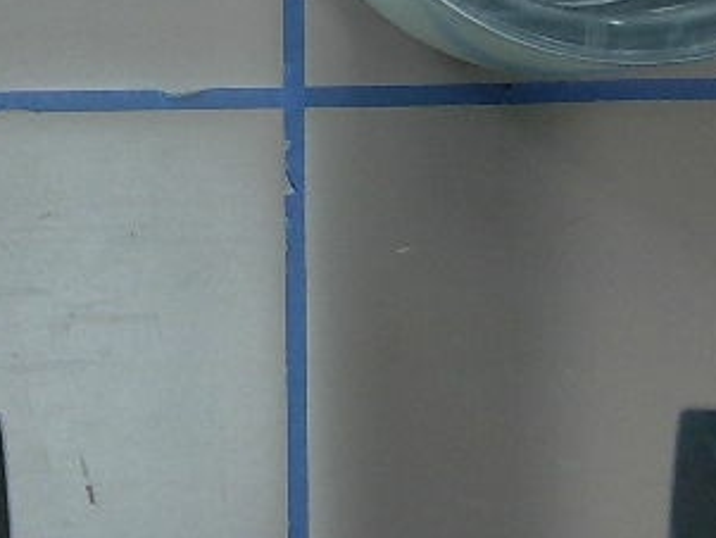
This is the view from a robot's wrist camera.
Give an estimate of the distance between the surface at 89,313 and the surface at 5,265. Answer in a sentence. The Euclidean distance from the surface at 89,313 to the surface at 5,265 measures 0.046 meters.
How far does the surface at 450,389 sit from the surface at 134,227? Answer in a sentence. Between the surface at 134,227 and the surface at 450,389, the distance is 0.169 meters.
The surface at 105,17 is how far from the surface at 626,84? Answer in a sentence. The real-world distance between the surface at 626,84 and the surface at 105,17 is approximately 0.243 meters.
The surface at 450,389 closer than 0.3 meters to the lens? no
